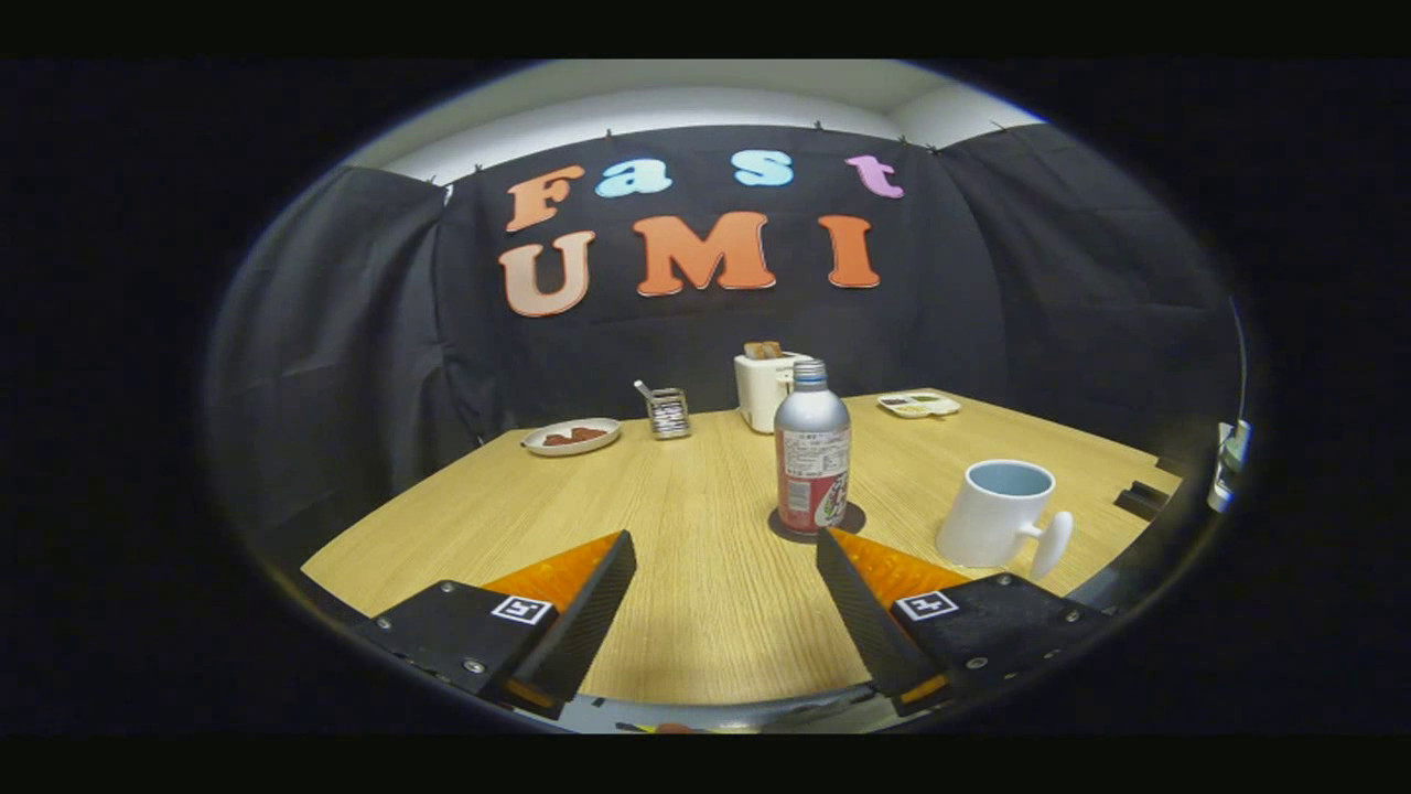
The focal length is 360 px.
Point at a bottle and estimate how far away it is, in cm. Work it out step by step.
Pixel: (812, 447)
Edge pixels: (776, 446), (850, 446)
Span in pixels = 850 - 776 = 74 px
Actual span ≈ 5.9 cm
Distance from the camera = focal length × actual span / span in pixels = 360 × 5.9 / 74 = 28.7 cm
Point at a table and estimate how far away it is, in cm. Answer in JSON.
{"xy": [684, 529], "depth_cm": 32.9}
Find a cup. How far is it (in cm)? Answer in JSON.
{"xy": [998, 514], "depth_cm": 16.8}
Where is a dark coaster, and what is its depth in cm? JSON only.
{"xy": [854, 521], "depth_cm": 29.7}
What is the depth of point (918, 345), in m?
0.749
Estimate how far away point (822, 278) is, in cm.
72.8
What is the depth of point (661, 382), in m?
0.825
